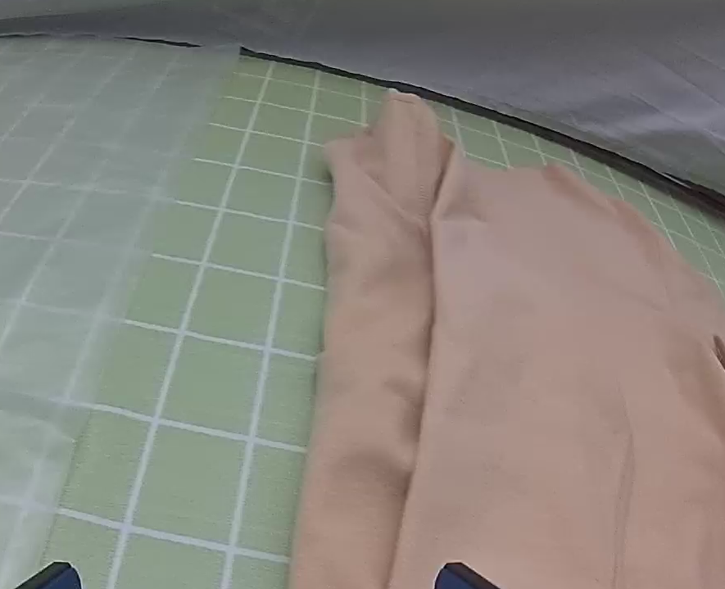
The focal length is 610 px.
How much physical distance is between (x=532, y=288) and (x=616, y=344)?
0.069 meters

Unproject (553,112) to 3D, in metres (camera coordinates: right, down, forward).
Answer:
(0.170, -0.164, 0.505)

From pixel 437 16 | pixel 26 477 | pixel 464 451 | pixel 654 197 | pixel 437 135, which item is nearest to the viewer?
pixel 26 477

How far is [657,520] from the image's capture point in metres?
0.253

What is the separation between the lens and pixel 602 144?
514mm

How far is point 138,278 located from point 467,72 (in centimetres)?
34.9

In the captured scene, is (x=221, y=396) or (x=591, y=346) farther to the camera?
(x=591, y=346)

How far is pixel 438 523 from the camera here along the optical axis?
20.1cm

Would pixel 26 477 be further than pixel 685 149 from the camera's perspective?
No

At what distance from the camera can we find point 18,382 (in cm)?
21.5

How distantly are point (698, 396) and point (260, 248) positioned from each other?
0.860 feet

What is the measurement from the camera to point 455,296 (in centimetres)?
26.5

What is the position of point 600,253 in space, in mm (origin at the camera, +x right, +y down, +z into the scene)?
(166, -34, 402)

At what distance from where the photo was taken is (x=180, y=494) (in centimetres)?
20.3

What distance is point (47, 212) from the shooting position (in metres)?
0.291

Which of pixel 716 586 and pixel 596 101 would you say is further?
pixel 596 101

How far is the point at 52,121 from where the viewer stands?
0.356 meters

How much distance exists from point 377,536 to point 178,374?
0.105 meters

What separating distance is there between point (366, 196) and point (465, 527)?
18.4cm

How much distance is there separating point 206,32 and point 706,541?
498mm

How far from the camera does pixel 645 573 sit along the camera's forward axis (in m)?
0.229

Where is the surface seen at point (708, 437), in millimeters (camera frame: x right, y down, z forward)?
(199, 68, 300)

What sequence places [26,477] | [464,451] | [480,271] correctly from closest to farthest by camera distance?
[26,477], [464,451], [480,271]
